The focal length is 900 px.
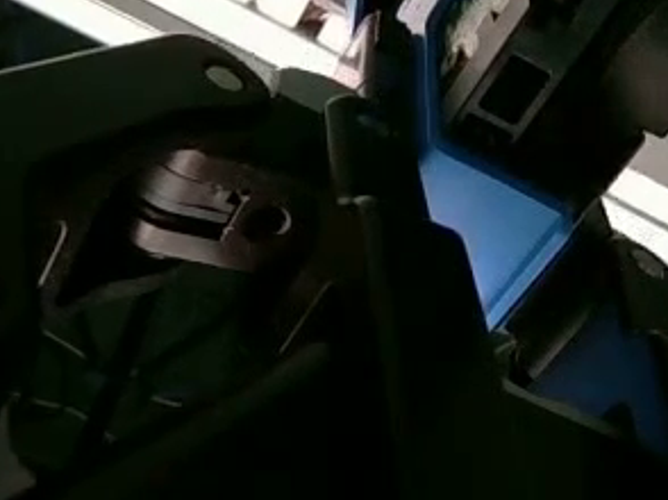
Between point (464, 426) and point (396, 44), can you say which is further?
point (396, 44)

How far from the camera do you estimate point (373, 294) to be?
8.5 cm

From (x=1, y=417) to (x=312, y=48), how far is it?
245 millimetres

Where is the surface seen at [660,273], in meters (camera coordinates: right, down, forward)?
(0.046, 0.003, 0.123)

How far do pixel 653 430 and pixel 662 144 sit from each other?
0.226 m

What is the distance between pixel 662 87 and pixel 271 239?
0.182ft

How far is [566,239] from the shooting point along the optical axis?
128mm

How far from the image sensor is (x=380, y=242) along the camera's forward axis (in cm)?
9.2

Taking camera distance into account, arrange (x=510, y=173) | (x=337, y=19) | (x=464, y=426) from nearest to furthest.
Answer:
1. (x=464, y=426)
2. (x=510, y=173)
3. (x=337, y=19)

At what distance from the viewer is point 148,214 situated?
0.350 ft

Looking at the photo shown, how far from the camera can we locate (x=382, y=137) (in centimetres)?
11.5

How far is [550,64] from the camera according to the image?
118mm

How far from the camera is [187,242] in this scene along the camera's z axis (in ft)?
0.363

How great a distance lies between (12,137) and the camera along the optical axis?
3.40 inches

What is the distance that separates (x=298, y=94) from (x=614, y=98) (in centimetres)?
4.3

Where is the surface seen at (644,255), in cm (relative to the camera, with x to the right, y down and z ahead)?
(4.4, 0.1, 12.5)

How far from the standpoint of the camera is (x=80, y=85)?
0.097 m

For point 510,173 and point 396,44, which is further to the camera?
point 396,44

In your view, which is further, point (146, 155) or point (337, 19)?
point (337, 19)

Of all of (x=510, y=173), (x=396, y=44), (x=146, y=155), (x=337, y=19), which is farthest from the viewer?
(x=337, y=19)

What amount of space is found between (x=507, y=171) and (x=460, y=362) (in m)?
0.051

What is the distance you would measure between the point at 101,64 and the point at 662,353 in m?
0.072

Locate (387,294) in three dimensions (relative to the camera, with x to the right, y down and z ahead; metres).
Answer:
(0.005, 0.004, 0.086)
